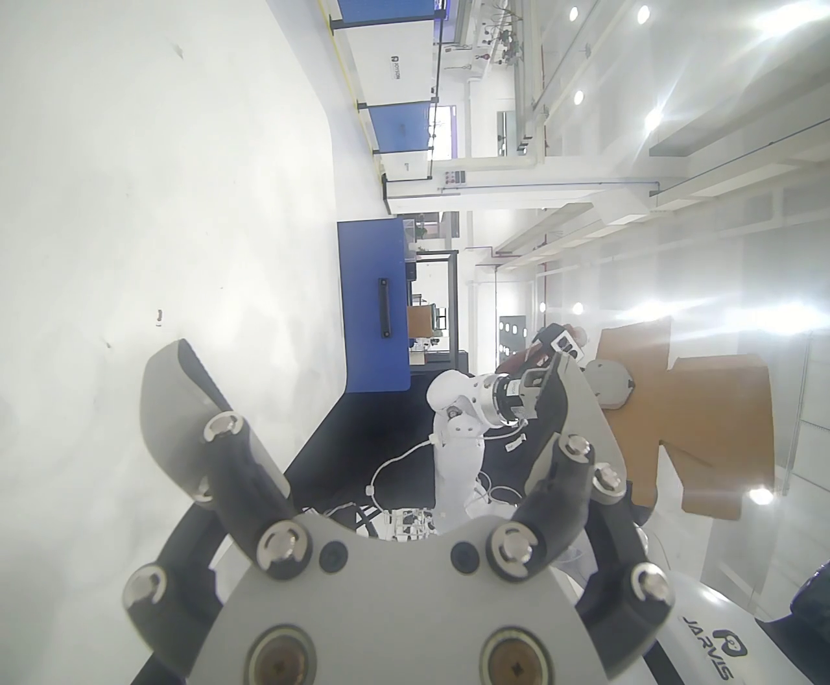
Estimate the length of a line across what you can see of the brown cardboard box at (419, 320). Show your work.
Actual size ≈ 8.1 cm
Edge pixels: (419, 306), (420, 337)
Apparent size = √((420 − 419)² + (337 − 306)²) = 31 px
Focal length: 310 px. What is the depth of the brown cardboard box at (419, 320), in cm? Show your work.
Depth = focal length × actual size / apparent size = 310 × 8.1 / 31 = 81.0 cm
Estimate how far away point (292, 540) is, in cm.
5.8
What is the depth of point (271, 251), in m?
0.38
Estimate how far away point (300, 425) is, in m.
0.45
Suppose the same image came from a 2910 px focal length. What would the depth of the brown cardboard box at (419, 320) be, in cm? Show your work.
Depth = focal length × actual size / apparent size = 2910 × 8.1 / 31 = 760.4 cm
